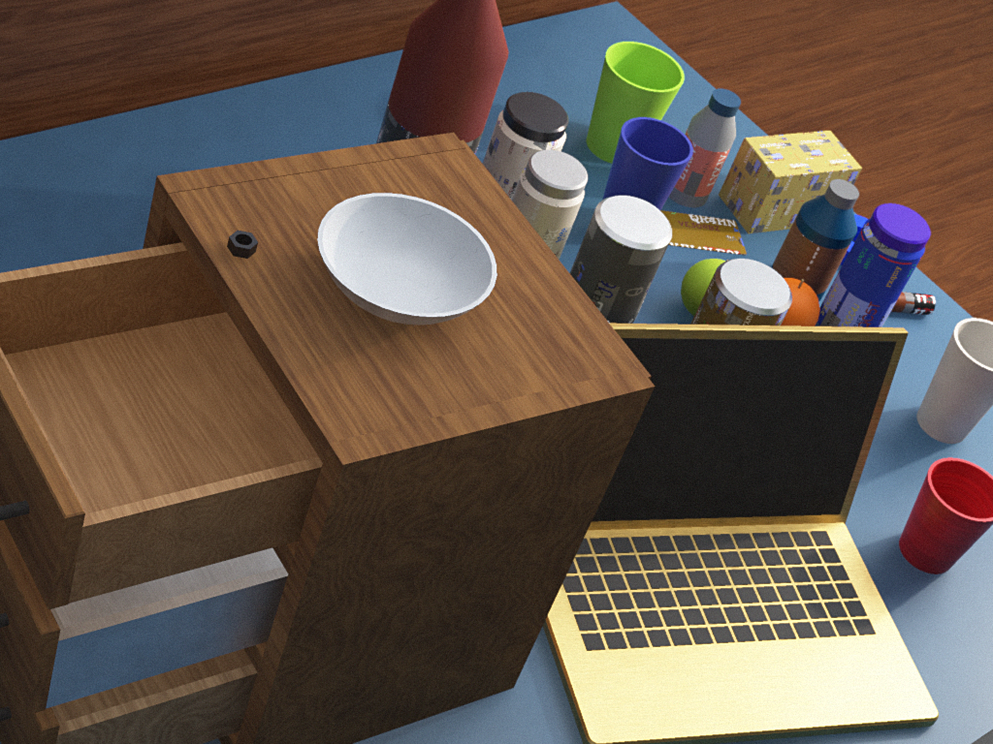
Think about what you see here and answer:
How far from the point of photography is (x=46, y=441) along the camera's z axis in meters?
1.041

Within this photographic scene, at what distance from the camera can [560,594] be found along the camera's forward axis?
57.81 inches

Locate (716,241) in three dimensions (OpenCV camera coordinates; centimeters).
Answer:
(22.3, -13.3, 188.3)

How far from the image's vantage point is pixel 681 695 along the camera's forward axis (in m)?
1.428

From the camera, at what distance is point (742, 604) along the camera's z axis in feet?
4.970

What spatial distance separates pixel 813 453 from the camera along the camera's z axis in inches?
61.61

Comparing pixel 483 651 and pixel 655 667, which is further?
pixel 655 667

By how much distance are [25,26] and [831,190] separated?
76.5 cm

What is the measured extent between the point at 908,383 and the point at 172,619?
907 millimetres

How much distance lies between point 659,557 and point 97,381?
0.534 metres

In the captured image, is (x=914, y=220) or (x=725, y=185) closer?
(x=914, y=220)

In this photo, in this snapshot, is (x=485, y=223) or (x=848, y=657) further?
(x=848, y=657)

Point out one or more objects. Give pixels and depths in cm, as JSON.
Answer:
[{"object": "nut", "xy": [244, 240], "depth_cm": 117.4}, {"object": "can", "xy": [621, 256], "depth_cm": 166.8}]

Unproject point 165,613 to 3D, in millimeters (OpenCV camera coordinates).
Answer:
(-202, 148, 1131)

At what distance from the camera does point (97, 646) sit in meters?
1.118

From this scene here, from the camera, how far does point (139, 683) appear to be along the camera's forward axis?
129.0cm

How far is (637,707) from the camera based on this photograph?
140.7 centimetres

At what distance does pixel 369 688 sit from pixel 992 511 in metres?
0.612
